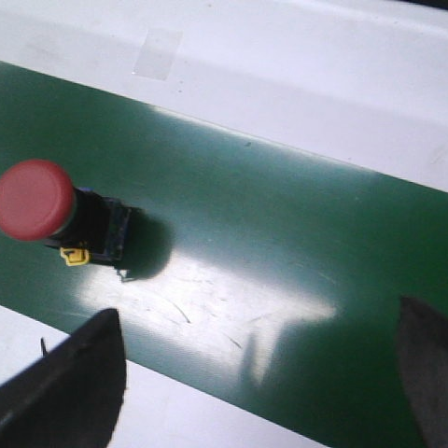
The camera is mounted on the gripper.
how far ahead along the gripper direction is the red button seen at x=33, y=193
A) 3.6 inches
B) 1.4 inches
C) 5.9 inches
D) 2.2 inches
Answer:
A)
